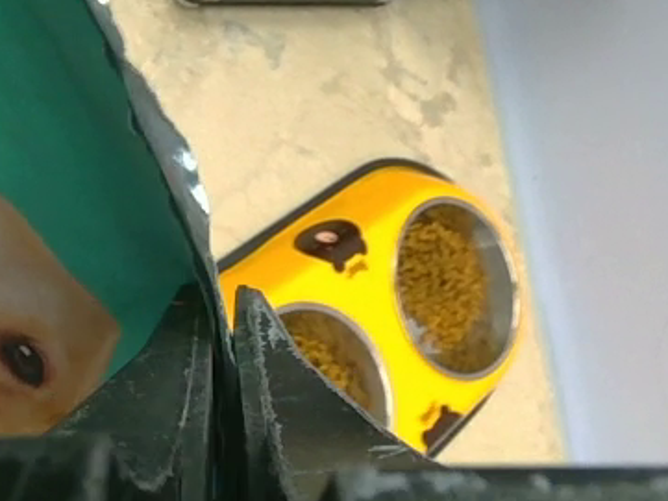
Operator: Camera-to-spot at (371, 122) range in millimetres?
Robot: 661
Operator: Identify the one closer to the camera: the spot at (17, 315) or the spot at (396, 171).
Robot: spot at (17, 315)
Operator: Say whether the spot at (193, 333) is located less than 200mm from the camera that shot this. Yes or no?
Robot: Yes.
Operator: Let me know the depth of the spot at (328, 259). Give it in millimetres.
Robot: 550
